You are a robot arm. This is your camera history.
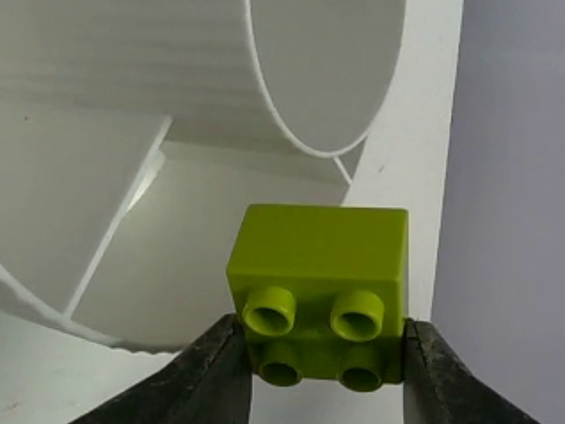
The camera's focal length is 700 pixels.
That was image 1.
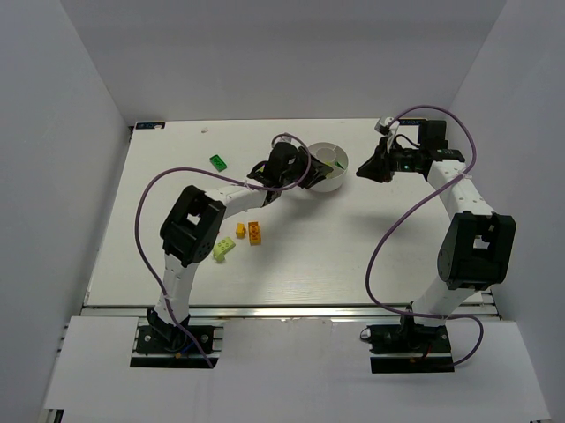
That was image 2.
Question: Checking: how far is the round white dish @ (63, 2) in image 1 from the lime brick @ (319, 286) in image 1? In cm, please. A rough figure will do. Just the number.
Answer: 7

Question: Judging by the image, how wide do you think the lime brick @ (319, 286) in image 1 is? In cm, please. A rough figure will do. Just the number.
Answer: 3

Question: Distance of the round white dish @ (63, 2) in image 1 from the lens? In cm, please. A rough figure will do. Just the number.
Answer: 12

